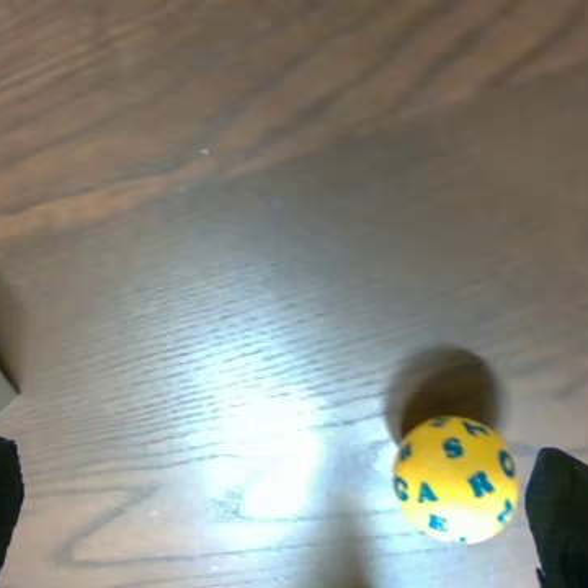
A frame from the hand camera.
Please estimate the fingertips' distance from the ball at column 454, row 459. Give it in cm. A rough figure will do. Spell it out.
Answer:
Twenty-one centimetres.
